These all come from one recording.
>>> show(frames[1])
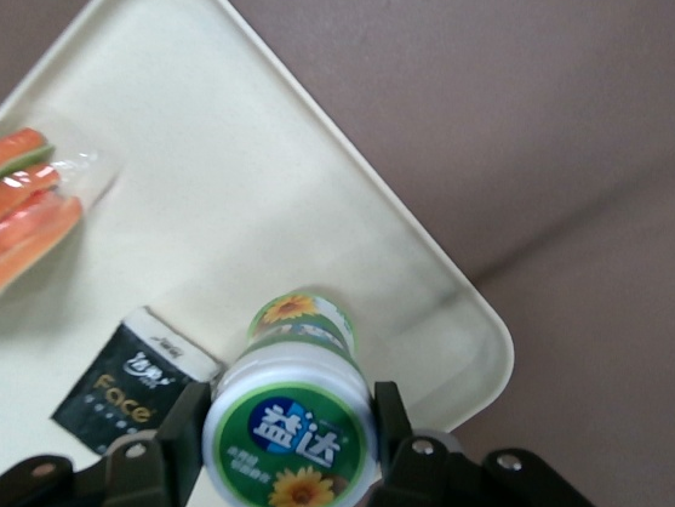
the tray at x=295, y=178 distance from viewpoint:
8.9 inches
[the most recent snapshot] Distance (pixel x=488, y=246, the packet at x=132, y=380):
7.4 inches
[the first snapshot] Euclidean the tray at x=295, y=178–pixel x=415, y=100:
2.7 inches
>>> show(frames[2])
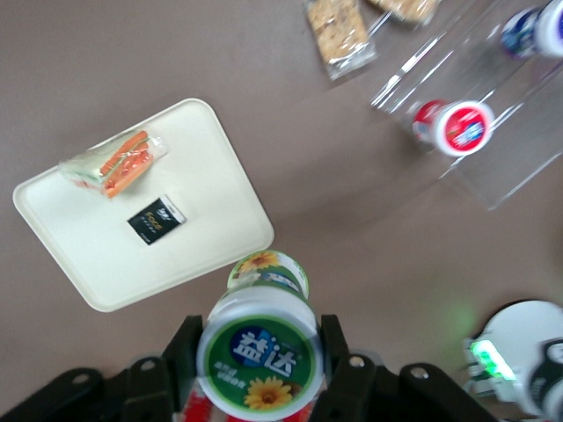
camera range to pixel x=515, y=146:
20.0 inches
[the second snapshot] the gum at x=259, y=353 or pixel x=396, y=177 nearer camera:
The gum at x=259, y=353
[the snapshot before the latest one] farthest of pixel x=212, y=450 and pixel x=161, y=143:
Pixel x=161, y=143
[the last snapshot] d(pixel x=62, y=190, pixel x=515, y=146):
28.6 inches
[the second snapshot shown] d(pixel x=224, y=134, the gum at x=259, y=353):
16.9 inches
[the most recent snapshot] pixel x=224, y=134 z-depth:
20.4 inches
